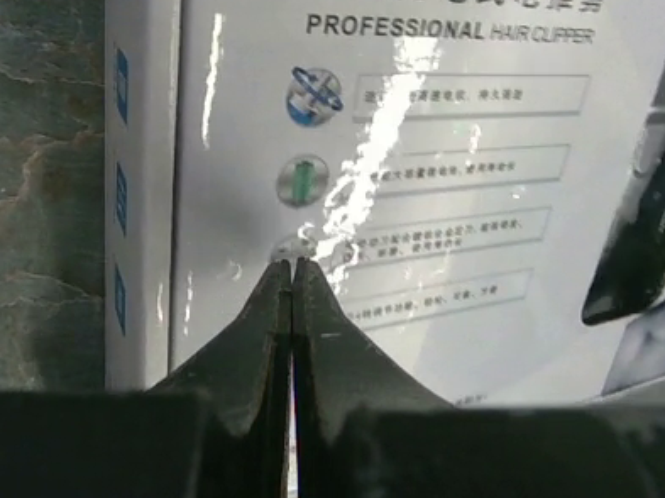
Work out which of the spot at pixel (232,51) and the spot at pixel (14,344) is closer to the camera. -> The spot at pixel (232,51).
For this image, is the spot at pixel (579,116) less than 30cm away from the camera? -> Yes.
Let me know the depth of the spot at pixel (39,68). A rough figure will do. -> About 17cm.
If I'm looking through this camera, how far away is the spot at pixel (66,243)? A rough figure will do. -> About 20cm.
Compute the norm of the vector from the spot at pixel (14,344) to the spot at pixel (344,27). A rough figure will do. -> About 14cm.
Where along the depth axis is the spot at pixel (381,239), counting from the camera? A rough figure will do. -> About 18cm.
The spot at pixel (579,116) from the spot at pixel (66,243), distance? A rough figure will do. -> About 16cm.
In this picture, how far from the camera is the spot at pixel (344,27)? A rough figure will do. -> About 15cm.
